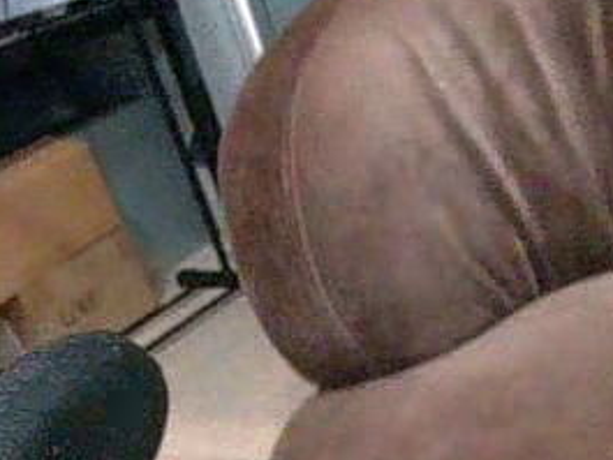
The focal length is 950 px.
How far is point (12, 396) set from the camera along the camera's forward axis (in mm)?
81

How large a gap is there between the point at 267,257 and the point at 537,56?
29.1cm

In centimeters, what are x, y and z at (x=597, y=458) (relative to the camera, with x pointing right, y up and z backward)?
(16.6, -13.1, -51.7)

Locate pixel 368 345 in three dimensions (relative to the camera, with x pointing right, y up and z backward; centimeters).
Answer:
(5.1, -9.4, -75.2)

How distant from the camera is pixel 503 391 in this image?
63.5 cm

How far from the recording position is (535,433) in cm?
56.2

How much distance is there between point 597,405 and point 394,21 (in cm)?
37.8

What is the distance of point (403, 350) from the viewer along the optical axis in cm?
75.8

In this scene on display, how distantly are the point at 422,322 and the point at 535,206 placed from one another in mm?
147

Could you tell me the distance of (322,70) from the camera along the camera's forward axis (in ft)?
2.525

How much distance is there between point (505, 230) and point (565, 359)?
17.5 centimetres

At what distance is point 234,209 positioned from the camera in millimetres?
760

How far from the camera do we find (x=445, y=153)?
0.781 meters

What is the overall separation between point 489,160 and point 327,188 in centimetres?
15.1

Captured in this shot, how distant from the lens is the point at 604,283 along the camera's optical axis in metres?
0.790

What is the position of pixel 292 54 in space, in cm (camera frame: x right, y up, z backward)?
(-1.0, 14.3, -79.2)

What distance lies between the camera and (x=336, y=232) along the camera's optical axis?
736mm
